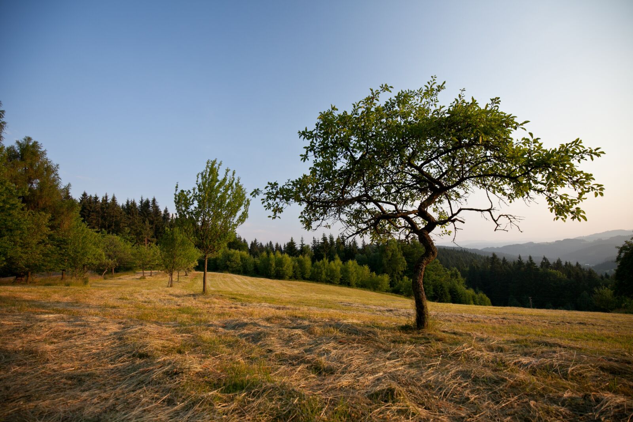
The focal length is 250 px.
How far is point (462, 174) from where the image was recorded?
275 inches

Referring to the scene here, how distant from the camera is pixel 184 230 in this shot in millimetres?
19531

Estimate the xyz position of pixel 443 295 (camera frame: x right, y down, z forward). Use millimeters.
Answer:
(32324, 21482, 64188)

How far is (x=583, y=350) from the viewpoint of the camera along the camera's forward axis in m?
5.36

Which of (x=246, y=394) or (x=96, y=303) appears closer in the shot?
(x=246, y=394)

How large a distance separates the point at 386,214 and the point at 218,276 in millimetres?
62237

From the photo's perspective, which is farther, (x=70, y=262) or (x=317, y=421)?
(x=70, y=262)

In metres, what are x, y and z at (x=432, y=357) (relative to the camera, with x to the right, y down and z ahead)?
(2.17, 2.75, 4.71)

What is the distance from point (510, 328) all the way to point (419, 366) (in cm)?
847

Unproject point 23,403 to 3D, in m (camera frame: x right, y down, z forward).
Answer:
(-3.39, 2.22, 2.91)

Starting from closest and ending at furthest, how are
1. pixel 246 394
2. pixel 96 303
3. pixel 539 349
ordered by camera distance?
pixel 246 394 < pixel 539 349 < pixel 96 303

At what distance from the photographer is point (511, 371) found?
3969mm

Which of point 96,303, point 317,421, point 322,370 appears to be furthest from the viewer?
point 96,303

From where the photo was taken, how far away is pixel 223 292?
21094mm

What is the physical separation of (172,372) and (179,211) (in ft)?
57.1

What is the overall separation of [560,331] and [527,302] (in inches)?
3591

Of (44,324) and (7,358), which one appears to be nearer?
(7,358)

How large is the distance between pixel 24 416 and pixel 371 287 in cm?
6833

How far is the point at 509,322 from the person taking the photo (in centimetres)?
1263

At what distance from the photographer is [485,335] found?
6.68 m

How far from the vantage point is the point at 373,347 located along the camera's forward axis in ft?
17.5

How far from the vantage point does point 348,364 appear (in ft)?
14.0

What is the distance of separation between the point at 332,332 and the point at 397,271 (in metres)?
70.9
